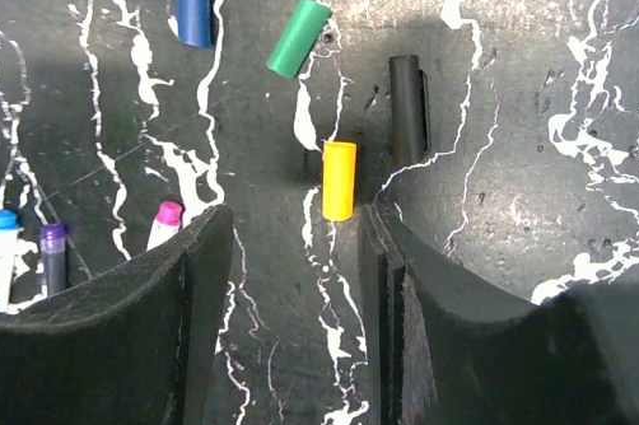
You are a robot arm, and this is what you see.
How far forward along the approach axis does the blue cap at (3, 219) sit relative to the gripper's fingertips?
Around 4.5 cm forward.
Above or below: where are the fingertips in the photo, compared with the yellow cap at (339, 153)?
The fingertips appear below the yellow cap at (339, 153) in the photo.
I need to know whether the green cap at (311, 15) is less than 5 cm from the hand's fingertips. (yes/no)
No
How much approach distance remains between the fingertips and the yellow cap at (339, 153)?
Around 4.2 cm to go.
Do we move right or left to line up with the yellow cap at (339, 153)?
right
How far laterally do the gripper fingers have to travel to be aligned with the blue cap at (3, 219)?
Approximately 13.9 cm to the left.
